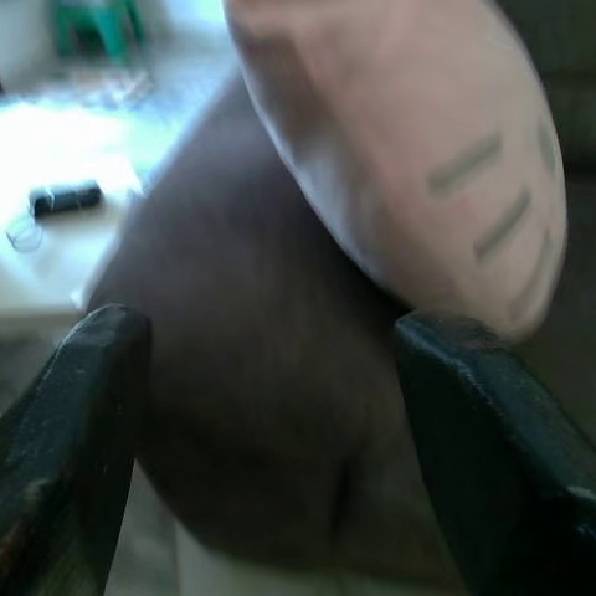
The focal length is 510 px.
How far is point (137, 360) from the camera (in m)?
0.09
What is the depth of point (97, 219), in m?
0.89
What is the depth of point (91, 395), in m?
0.07
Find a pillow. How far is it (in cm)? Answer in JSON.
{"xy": [409, 148], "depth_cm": 30.9}
